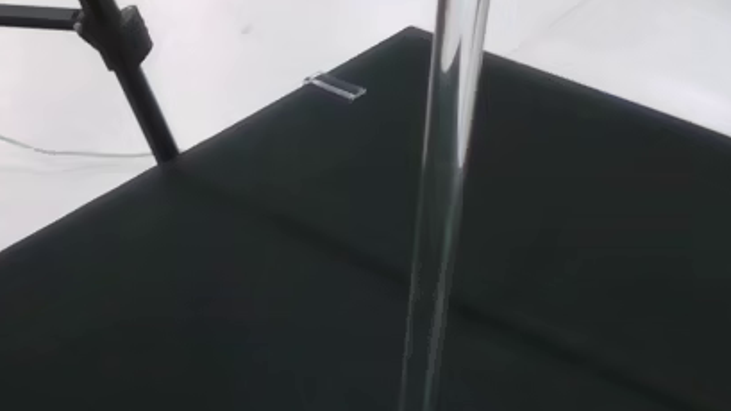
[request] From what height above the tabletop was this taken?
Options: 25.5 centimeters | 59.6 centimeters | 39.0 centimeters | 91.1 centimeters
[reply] 39.0 centimeters
